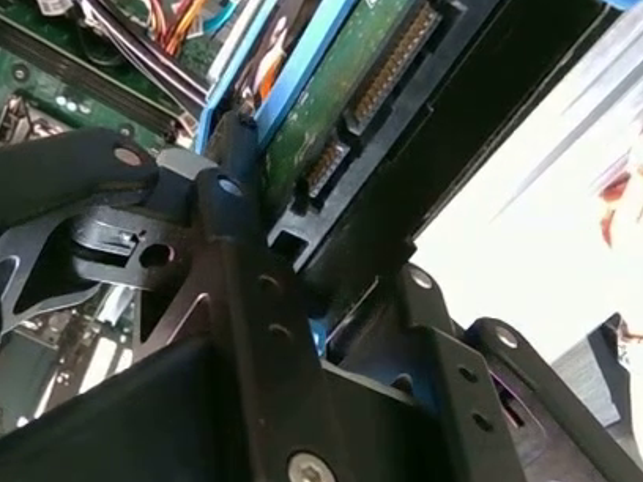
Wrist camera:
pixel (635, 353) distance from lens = 50.1 centimetres.
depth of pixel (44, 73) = 36.9 centimetres.
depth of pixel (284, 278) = 9.5 centimetres.
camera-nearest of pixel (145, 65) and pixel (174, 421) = Pixel (174, 421).
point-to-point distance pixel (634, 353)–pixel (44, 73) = 46.8 centimetres.
